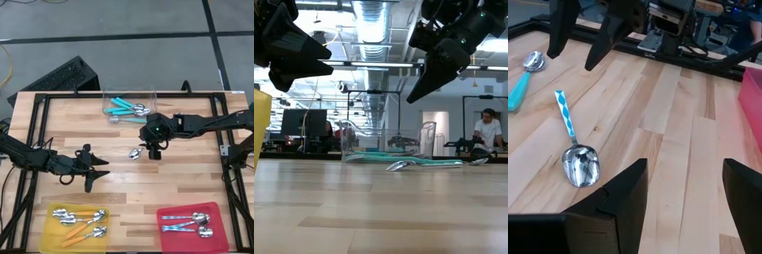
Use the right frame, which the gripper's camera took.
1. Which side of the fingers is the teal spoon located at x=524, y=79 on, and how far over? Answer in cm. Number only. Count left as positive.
+25.4
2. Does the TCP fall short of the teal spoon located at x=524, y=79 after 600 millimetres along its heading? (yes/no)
no
